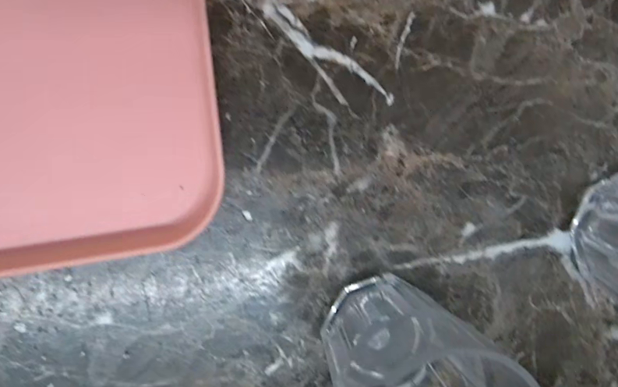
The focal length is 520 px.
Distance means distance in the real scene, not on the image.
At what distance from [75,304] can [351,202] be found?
149 mm

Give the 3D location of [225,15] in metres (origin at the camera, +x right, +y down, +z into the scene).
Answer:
(-0.042, -0.083, 0.247)

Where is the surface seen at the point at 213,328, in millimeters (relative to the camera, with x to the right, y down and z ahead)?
(-52, 65, 283)

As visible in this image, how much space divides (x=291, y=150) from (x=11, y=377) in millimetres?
178

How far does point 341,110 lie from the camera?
270 mm

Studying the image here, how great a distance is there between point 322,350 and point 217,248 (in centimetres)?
7.9

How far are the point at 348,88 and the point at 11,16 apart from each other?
165 mm

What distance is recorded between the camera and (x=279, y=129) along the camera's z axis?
0.266 metres

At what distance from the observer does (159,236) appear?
25.7cm

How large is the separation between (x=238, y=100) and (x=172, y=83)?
0.109 feet

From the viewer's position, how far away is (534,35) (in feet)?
0.925

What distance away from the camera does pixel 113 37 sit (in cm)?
23.6

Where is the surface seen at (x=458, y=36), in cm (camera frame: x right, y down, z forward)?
(7.7, -7.8, 27.4)

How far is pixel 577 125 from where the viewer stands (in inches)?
11.76

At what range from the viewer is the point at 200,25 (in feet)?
0.769

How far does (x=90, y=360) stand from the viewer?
27.4 cm

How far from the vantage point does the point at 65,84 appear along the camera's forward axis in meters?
0.237

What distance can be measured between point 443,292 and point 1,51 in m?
0.254
